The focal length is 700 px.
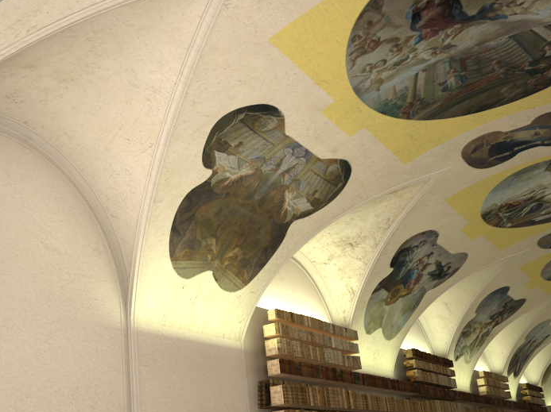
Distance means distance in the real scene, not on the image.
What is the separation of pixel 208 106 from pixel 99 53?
178 centimetres

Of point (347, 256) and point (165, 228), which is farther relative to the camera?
point (347, 256)

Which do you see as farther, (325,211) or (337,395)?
(337,395)

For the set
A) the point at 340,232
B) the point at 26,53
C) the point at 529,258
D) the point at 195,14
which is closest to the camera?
the point at 26,53

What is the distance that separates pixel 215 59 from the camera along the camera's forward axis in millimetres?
9478

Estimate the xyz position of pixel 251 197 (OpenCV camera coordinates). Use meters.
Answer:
(-0.41, -0.15, 12.11)

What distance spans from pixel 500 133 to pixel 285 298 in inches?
224

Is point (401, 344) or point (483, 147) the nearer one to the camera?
point (483, 147)

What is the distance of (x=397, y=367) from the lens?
20.5 metres

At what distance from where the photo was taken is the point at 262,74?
10.1m

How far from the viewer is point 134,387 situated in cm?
1034

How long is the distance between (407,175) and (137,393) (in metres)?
7.07

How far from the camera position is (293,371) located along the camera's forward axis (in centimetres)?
1356

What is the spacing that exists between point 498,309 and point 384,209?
11.7m

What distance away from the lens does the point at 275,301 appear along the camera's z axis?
15119 millimetres

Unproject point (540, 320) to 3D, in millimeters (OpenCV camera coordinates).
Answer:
(11076, 4797, 29518)

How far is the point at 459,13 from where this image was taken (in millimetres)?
10066

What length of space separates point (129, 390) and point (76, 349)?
1.17 meters

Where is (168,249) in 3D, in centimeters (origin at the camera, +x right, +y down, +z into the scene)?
(-170, 70, 1120)

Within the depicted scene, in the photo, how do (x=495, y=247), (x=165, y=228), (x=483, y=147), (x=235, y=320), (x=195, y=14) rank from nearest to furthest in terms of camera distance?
(x=195, y=14)
(x=165, y=228)
(x=235, y=320)
(x=483, y=147)
(x=495, y=247)

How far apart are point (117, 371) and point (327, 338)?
621 centimetres

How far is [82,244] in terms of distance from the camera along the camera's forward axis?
10.4 meters

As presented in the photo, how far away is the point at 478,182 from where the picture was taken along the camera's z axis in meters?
15.8
